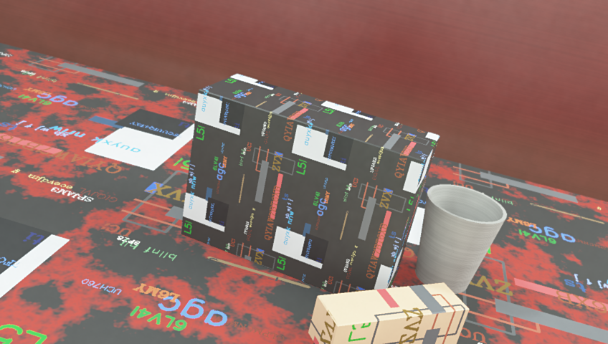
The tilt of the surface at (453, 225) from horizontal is 82°.
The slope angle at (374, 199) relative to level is 90°.
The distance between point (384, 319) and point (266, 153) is 16 cm.
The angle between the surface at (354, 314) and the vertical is 90°.
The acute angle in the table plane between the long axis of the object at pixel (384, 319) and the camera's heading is 62°.
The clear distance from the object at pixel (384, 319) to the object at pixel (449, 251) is 4 cm.
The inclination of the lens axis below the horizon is 24°.
